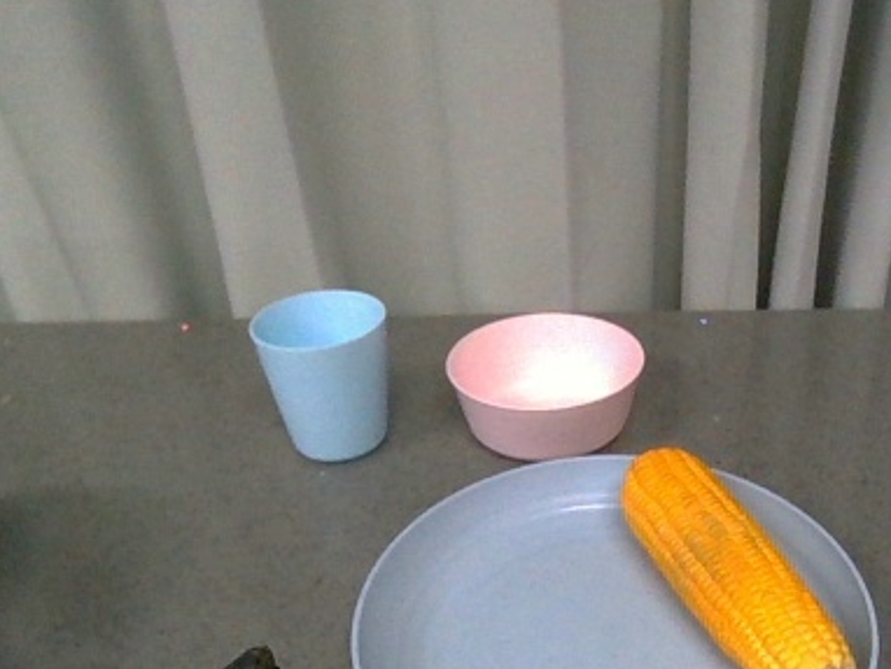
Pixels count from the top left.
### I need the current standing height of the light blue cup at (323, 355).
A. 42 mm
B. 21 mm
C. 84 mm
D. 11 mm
C

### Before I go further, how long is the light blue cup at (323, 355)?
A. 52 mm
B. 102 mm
B

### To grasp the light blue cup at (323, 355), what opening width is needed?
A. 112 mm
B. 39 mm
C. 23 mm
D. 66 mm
D

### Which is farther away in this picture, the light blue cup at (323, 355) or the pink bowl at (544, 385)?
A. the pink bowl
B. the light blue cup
A

